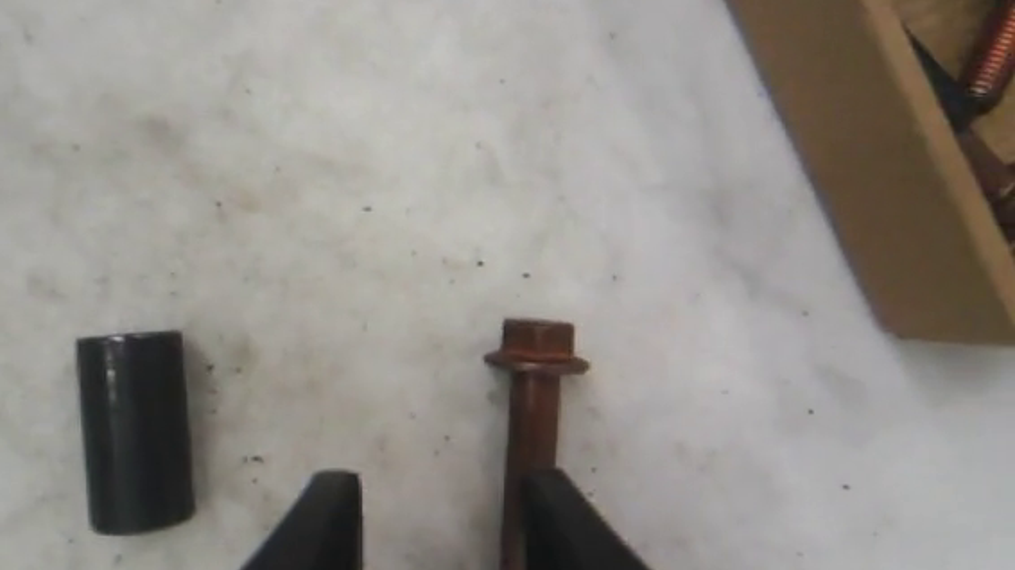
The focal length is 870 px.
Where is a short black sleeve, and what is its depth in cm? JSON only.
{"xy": [138, 431], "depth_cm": 15.0}
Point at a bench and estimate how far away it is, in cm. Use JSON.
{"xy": [228, 115], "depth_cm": 16.8}
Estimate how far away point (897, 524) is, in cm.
19.5
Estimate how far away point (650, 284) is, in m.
0.185
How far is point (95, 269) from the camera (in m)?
0.163
